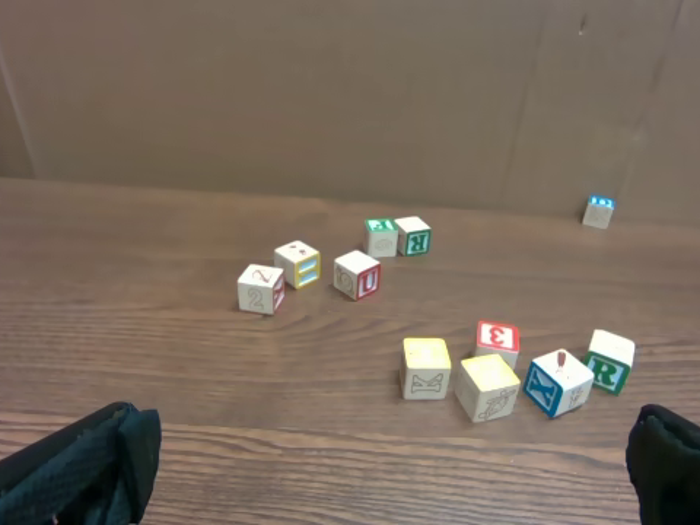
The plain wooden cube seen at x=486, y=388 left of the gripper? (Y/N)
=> N
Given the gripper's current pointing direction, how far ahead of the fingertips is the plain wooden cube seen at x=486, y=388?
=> 16.5 centimetres
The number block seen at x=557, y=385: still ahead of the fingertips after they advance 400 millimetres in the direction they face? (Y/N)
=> N
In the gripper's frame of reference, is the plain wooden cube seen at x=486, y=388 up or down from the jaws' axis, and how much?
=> 13.2 centimetres down
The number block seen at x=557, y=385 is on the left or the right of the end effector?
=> Right
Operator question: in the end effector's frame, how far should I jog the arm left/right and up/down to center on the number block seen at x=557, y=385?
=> 12.0 centimetres right, 13.6 centimetres down
